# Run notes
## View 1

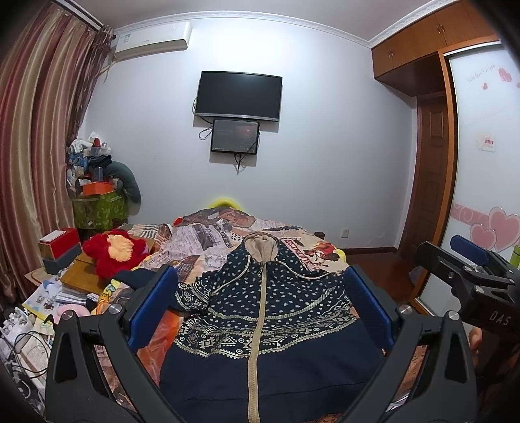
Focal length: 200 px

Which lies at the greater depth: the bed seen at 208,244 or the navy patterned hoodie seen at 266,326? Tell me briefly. The bed, by depth.
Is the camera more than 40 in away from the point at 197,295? No
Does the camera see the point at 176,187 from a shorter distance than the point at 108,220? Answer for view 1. No
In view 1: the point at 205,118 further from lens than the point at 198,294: Yes
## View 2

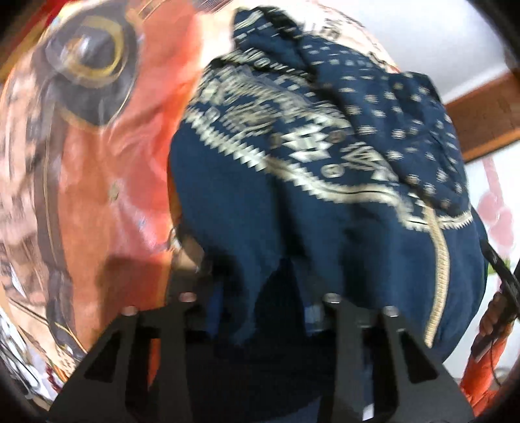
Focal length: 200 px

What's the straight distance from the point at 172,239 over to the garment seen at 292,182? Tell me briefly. Roughly 3.8 in.
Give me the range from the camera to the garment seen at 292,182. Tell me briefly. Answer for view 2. Roughly 4.7 in.
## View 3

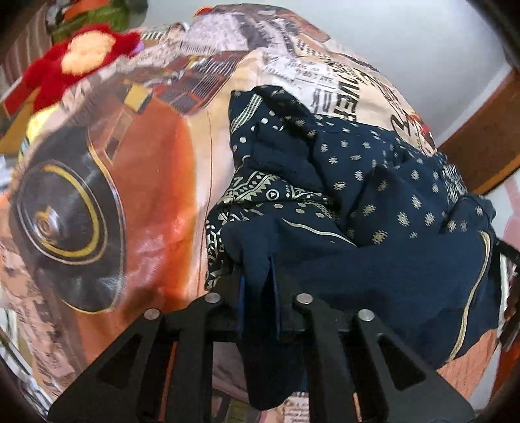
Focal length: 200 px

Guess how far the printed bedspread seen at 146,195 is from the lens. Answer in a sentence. I'd estimate 5.7 in.
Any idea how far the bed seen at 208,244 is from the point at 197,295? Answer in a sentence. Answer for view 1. That's roughly 13.2 in.
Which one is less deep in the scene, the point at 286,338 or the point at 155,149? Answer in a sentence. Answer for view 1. That would be the point at 286,338.
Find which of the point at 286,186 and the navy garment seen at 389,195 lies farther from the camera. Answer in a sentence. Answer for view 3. The point at 286,186 is the farther one.
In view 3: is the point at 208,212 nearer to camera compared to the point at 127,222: No
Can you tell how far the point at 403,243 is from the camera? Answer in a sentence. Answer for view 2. The camera is 4.0 in from the point at 403,243.
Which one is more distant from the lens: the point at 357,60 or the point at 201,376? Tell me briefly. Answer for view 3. The point at 357,60, by depth.
